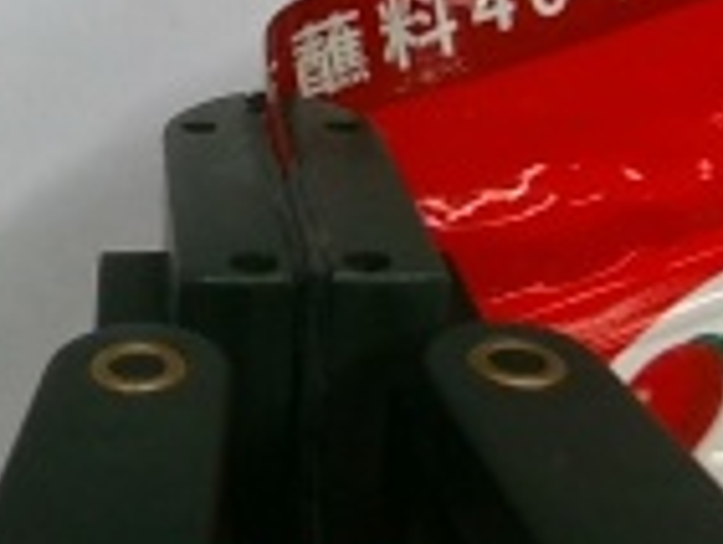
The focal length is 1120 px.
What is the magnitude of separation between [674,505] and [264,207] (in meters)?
0.04

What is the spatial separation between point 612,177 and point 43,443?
6.9cm

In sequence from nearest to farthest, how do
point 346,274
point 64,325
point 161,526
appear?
point 161,526 → point 346,274 → point 64,325

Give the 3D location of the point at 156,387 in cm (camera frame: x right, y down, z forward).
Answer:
(-1.4, 0.8, 7.5)

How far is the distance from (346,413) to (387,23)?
45mm

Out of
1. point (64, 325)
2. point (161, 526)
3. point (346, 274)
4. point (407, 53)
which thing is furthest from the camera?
point (64, 325)

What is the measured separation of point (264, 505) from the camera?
0.09 metres

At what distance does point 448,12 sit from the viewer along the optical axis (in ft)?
0.37

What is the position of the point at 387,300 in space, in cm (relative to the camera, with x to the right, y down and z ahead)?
(0.2, 0.2, 8.4)

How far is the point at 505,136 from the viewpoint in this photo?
0.376 ft

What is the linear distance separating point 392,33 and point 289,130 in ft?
0.05

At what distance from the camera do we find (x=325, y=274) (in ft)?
0.28

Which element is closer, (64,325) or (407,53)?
(407,53)

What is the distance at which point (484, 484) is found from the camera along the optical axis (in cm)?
7.0

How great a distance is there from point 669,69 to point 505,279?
26 millimetres

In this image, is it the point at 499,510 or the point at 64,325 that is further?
the point at 64,325

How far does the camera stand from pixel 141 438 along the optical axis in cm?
6.9

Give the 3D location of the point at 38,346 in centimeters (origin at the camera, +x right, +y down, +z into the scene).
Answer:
(-4.1, 0.9, 13.6)

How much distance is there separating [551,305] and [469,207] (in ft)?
0.04

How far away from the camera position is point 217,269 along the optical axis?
0.09 meters

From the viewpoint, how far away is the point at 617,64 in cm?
11.5

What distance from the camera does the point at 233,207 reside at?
0.311ft

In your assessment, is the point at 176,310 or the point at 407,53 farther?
the point at 407,53
